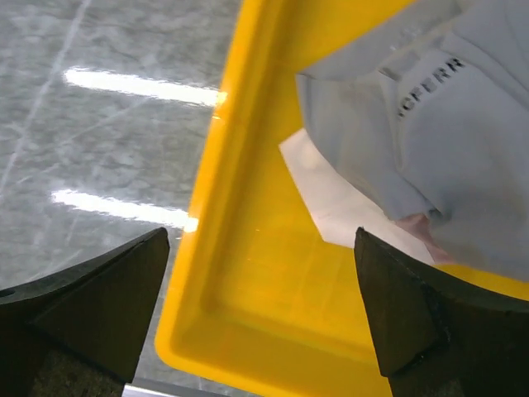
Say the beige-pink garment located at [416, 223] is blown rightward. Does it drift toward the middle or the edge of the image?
the edge
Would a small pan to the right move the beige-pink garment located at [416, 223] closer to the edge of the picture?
no
